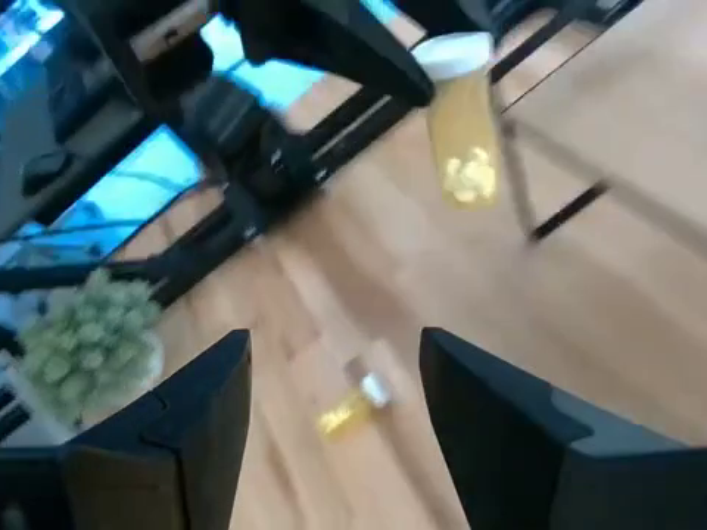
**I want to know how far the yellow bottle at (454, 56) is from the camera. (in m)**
About 0.172 metres from the camera.

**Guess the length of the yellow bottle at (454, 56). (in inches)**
close to 2.5 inches

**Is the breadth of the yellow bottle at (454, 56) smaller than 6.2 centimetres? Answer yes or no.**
Yes

